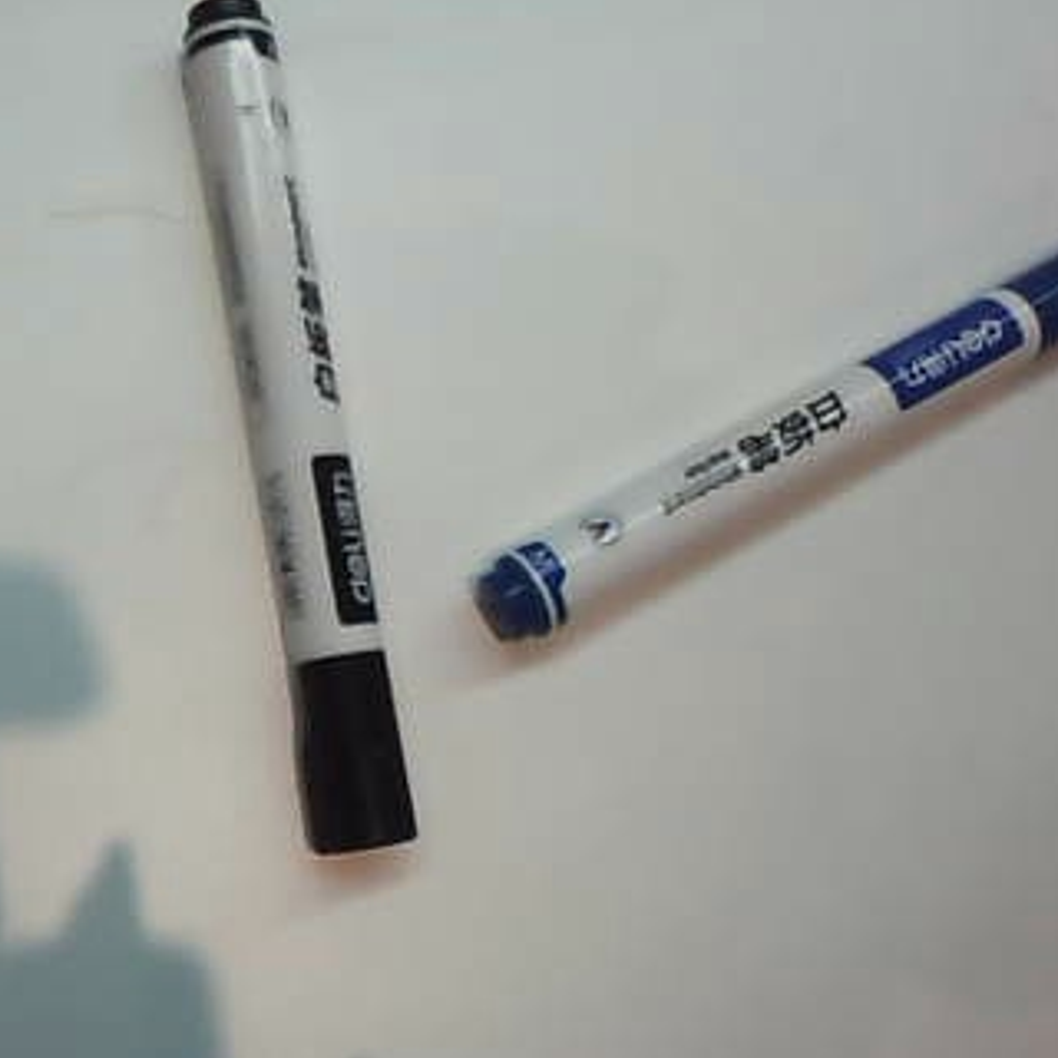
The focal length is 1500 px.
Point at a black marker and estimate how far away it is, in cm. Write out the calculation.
Location: (352, 768)
Edge pixels: (251, 429), (339, 414)
Size in the image = √((339 − 251)² + (429 − 414)²) = 89 px
True size ≈ 1.5 cm
Distance from the camera = focal length × true size / size in the image = 1500 × 1.5 / 89 = 25.3 cm
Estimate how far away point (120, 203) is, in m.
0.260
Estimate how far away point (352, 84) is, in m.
0.271
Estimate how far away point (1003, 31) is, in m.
0.299
